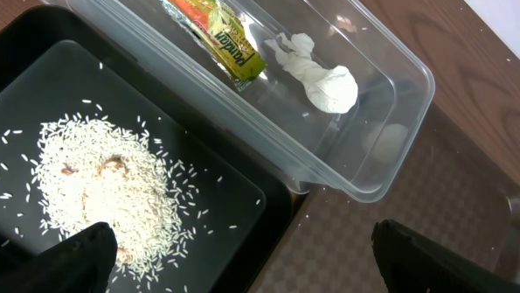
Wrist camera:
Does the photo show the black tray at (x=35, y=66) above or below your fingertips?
Above.
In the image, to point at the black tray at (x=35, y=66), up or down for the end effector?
Up.
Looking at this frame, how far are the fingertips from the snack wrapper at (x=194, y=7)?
0.242 m.
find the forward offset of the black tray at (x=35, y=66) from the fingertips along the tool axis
0.177 m.
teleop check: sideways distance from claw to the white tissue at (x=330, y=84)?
Right: 0.086 m.
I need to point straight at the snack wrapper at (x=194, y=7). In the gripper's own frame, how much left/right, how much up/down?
Left: 0.046 m / up: 0.064 m.
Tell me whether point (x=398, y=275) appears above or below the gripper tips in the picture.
Below.
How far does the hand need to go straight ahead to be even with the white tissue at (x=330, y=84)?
0.199 m.
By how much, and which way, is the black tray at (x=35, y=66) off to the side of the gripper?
Left: 0.182 m.
